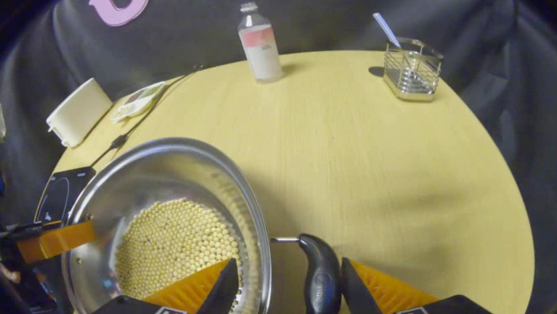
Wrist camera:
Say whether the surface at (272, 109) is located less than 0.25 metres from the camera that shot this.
nope

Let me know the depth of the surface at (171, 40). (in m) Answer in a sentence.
The surface at (171, 40) has a depth from the camera of 0.479 metres.

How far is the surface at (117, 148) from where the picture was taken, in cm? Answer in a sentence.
From where the picture was taken, the surface at (117, 148) is about 37.7 centimetres away.

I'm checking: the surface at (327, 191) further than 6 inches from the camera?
yep

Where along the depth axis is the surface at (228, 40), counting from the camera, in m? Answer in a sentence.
Looking through the camera, the surface at (228, 40) is about 0.489 metres away.

